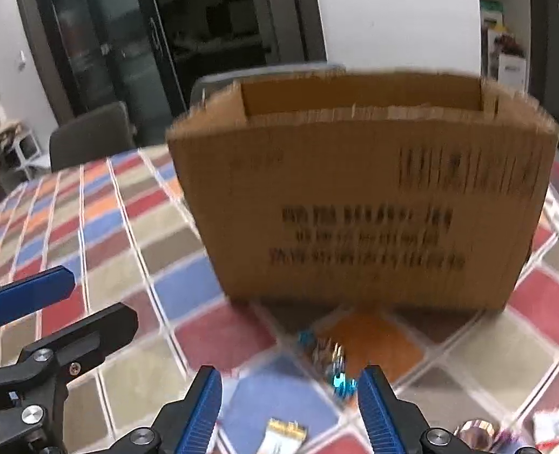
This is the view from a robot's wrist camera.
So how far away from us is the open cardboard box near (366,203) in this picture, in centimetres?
Roughly 18.4 cm.
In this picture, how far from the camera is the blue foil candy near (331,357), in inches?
Roughly 8.0 in.
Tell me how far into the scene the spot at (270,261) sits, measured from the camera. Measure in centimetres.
Roughly 23.2 cm.
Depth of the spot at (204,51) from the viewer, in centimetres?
Roughly 303.4 cm.
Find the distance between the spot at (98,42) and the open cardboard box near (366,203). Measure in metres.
Roughly 1.847 m.
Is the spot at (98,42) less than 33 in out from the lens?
No.
